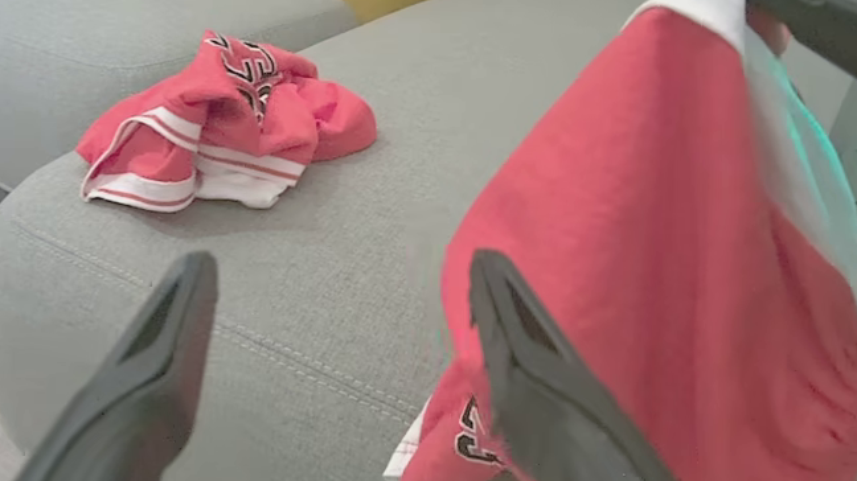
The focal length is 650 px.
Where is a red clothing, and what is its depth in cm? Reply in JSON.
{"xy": [213, 138], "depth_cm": 43.1}
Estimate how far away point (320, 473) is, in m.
0.370
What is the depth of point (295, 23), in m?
1.013
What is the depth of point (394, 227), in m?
0.450
